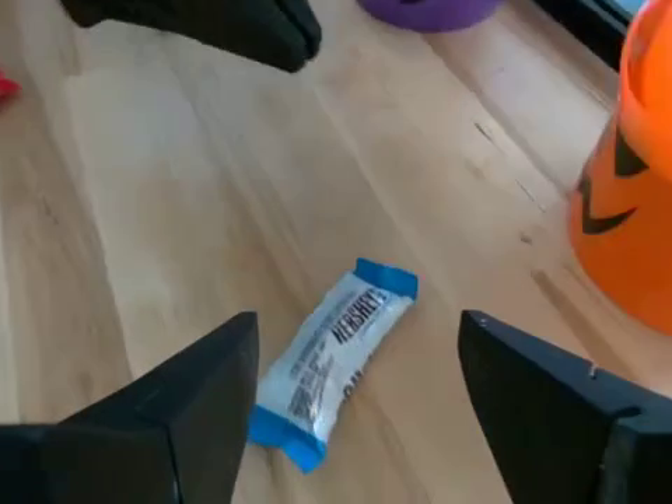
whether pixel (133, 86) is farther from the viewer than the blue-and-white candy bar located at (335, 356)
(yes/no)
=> yes
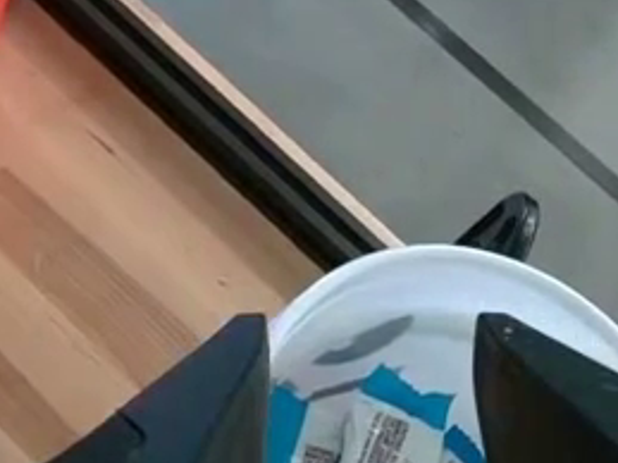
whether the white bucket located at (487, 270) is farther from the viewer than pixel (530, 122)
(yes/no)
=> no
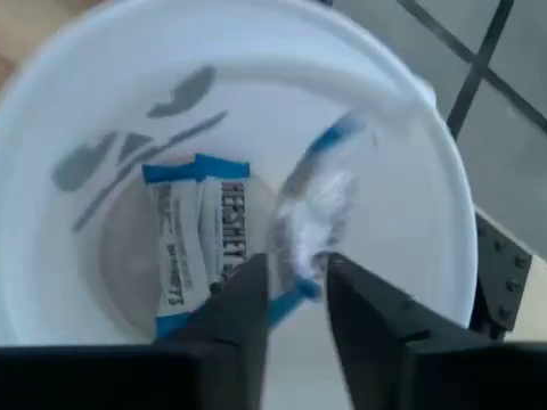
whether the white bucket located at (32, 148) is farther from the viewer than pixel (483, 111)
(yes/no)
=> no
